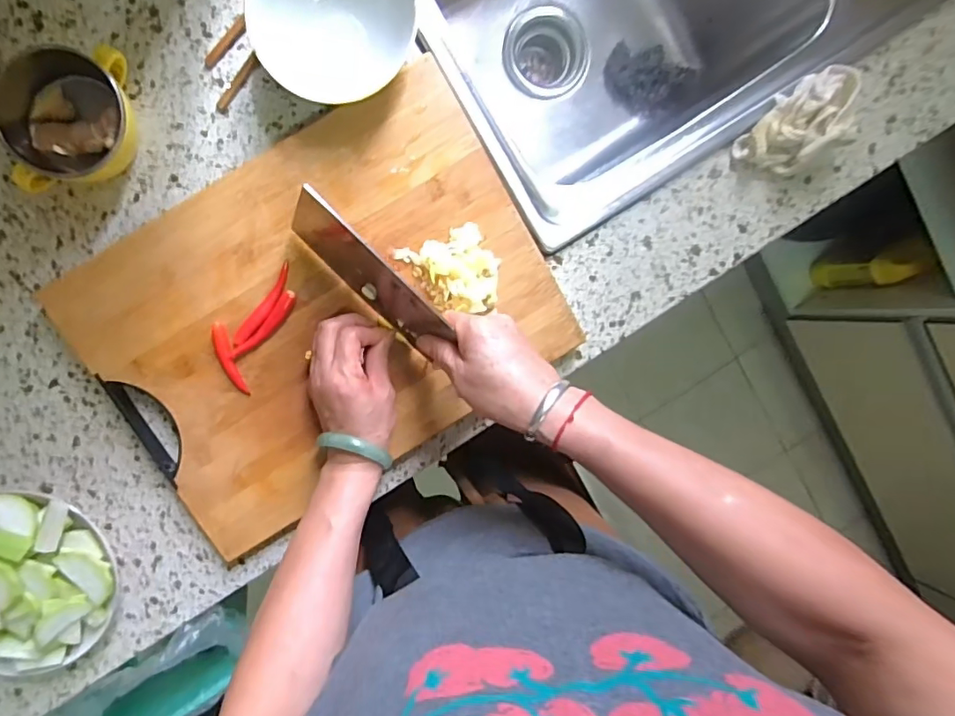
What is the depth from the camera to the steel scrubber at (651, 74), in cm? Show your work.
Edges: (603, 78), (699, 78)
Real size across the view ≈ 12.5 cm
Apparent size = 699 - 603 = 96 px
Focal length ≈ 530 px
Distance = focal length * real size / apparent size = 530 * 12.5 / 96 = 69.0 cm
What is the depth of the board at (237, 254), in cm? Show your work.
Edges: (82, 364), (467, 120)
Real size across the view ≈ 41.4 cm
Apparent size = sqrt((467 - 82)^2 + (364 - 120)^2) = 456 px
Distance = focal length * real size / apparent size = 530 * 41.4 / 456 = 48.1 cm
